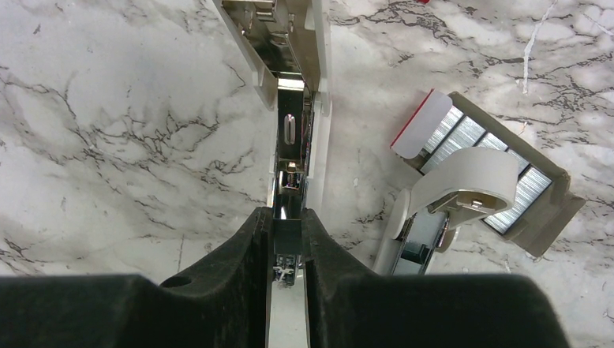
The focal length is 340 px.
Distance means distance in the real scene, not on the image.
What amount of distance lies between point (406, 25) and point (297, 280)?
0.486 feet

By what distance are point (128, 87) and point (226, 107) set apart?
0.194 ft

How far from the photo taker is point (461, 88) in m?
0.169

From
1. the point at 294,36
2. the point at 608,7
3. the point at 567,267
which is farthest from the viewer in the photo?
the point at 567,267

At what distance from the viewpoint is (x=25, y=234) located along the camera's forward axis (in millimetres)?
219

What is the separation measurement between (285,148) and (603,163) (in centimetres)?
15.4

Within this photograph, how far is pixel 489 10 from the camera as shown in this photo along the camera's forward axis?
16.1cm

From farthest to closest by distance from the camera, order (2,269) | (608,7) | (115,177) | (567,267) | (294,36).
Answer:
(2,269)
(115,177)
(567,267)
(608,7)
(294,36)

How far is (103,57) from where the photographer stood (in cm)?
19.0

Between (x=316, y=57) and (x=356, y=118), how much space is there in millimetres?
75

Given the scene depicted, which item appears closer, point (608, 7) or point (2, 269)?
point (608, 7)

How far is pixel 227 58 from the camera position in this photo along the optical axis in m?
0.181

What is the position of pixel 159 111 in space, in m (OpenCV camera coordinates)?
(-0.084, -0.035, 0.192)

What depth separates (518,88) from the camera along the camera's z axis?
16.6 centimetres

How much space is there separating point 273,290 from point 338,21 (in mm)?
153

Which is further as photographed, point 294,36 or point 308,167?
point 308,167

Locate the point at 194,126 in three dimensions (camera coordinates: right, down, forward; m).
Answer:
(-0.063, -0.027, 0.191)

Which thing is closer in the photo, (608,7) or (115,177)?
(608,7)

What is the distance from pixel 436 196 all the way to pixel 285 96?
0.222 ft

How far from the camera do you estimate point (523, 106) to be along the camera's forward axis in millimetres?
167

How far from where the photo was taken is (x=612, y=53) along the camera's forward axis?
15.8cm

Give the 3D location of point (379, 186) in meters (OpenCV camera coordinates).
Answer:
(0.038, 0.007, 0.183)

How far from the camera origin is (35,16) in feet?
0.626
